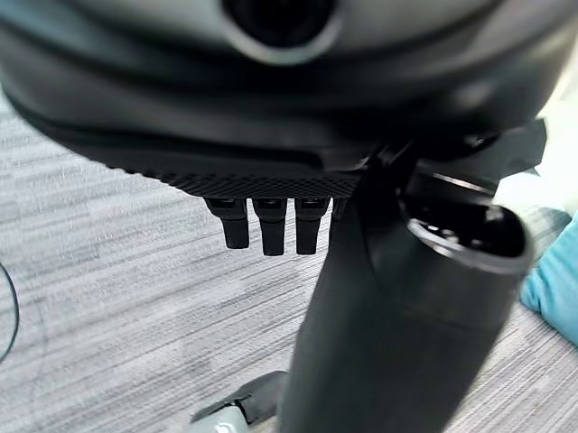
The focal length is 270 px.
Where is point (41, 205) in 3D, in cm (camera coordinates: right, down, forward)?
(-59.7, -5.0, 62.5)

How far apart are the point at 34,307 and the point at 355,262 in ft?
2.45

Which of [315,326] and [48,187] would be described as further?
[48,187]

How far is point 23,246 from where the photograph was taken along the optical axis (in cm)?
59.1

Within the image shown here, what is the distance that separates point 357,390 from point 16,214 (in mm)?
852

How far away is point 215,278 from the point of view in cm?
63.0

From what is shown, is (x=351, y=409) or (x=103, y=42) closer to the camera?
(x=103, y=42)

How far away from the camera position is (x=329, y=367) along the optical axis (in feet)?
0.25

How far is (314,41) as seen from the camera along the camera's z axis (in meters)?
0.04

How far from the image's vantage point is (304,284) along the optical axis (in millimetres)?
659

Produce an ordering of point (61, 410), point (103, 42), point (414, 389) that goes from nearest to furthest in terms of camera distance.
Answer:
point (103, 42) < point (414, 389) < point (61, 410)

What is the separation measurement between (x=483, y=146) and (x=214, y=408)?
605 mm

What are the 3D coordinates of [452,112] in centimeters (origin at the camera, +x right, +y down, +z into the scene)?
(2.9, -2.2, 5.4)

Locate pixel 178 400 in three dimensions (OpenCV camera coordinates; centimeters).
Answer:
(-24.4, 34.4, 54.2)

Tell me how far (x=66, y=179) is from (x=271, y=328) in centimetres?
60.2

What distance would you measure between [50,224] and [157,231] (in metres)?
0.23

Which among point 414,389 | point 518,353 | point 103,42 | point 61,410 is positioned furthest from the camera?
point 518,353

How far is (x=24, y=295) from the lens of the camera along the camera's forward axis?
21.86 inches

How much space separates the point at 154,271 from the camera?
61.6cm

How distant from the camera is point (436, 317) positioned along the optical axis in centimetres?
6.1

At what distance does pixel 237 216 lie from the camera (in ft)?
0.45

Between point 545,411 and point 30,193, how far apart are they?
1338 mm

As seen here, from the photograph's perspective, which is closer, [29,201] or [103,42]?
[103,42]
